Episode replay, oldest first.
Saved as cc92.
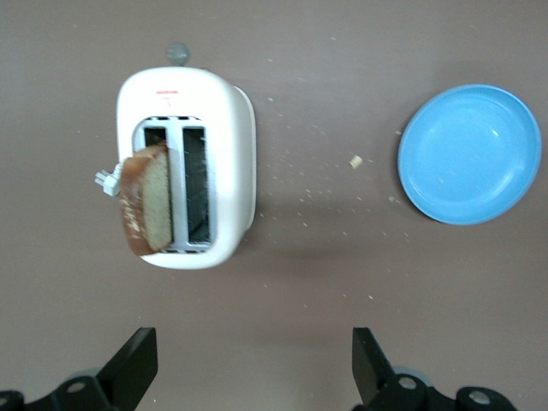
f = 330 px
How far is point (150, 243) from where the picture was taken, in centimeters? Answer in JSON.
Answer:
{"estimate_cm": 31.7}
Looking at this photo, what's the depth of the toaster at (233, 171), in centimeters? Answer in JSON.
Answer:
{"estimate_cm": 35.8}
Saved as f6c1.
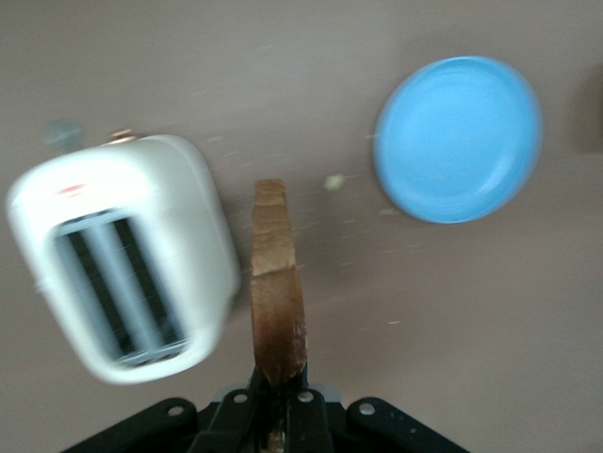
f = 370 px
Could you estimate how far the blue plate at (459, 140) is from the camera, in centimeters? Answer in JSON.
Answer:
{"estimate_cm": 45.6}
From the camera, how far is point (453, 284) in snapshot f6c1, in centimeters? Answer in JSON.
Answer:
{"estimate_cm": 52.3}
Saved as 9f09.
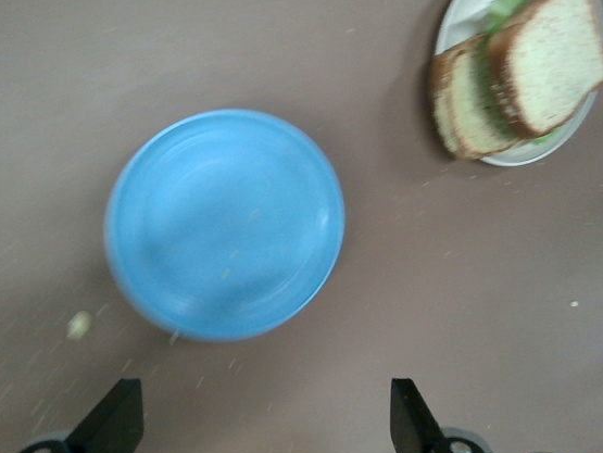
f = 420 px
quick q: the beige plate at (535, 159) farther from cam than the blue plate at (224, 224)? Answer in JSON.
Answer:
{"estimate": true}
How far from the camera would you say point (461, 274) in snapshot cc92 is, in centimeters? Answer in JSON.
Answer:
{"estimate_cm": 53.5}
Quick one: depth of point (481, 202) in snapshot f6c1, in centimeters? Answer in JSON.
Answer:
{"estimate_cm": 47.6}
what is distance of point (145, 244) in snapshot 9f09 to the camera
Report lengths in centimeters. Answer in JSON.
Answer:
{"estimate_cm": 34.9}
